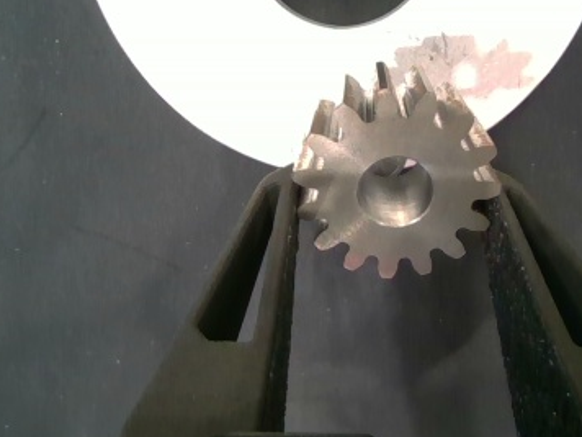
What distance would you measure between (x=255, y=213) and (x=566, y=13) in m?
0.101

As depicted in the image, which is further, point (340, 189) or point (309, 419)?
point (309, 419)

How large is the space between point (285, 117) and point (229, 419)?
103mm

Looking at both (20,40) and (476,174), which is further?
(20,40)

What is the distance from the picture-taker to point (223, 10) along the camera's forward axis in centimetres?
14.5

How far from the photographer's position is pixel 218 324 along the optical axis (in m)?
0.085

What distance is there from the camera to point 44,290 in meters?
0.204

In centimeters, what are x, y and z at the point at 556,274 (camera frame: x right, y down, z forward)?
(4.7, 1.0, 8.9)

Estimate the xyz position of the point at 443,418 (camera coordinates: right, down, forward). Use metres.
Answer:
(0.063, 0.082, 0.215)

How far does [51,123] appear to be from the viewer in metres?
0.174

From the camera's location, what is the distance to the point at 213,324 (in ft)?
0.277

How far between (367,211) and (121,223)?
0.108 meters

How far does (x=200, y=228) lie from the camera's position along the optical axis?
18.6 centimetres

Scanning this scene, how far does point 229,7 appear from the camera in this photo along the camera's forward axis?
5.69 inches

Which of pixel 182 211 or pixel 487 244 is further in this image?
pixel 182 211

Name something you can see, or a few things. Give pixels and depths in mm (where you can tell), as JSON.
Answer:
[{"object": "white ring plate", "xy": [147, 22]}, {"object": "smaller gear", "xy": [398, 189], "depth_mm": 116}]

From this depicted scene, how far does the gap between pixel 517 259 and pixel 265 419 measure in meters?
0.051

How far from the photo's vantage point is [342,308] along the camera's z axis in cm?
19.5
